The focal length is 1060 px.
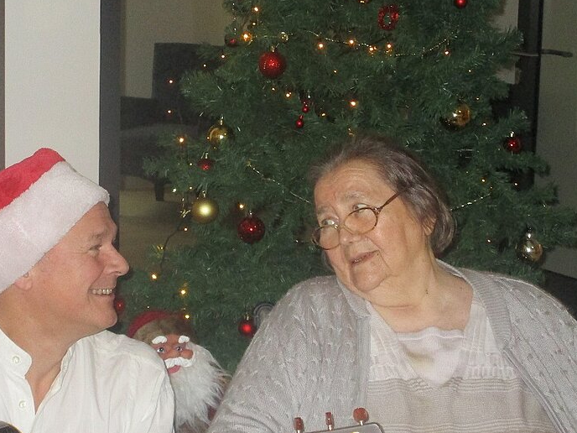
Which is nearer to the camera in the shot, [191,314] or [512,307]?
[512,307]

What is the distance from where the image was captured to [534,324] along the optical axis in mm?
1991

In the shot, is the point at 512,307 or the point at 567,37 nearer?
the point at 512,307

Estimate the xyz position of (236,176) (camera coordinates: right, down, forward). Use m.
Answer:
(-0.14, -0.11, 2.90)

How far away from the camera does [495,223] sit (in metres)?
3.09

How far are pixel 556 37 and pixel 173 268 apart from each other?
126 inches

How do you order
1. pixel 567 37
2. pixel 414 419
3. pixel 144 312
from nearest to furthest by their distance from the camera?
pixel 414 419
pixel 144 312
pixel 567 37

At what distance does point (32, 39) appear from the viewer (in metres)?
2.73

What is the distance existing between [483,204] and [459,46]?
447 mm

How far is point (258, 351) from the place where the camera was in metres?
1.93

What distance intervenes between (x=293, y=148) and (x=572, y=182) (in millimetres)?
3014

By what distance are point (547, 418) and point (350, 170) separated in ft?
1.92

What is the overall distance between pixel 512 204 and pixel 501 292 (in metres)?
1.06

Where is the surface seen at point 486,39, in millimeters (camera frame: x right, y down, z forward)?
(552, -491, 3007)

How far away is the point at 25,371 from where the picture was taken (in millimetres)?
1736

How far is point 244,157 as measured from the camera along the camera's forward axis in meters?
2.93

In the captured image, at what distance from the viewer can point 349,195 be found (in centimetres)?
203

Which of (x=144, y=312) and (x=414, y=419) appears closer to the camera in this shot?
(x=414, y=419)

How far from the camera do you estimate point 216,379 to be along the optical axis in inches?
83.7

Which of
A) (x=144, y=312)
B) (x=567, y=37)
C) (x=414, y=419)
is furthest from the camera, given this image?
(x=567, y=37)

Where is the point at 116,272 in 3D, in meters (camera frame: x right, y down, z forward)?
(-0.28, 0.09, 1.74)

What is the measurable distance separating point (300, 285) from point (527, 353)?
0.45m

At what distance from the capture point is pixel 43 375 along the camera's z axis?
1763 millimetres
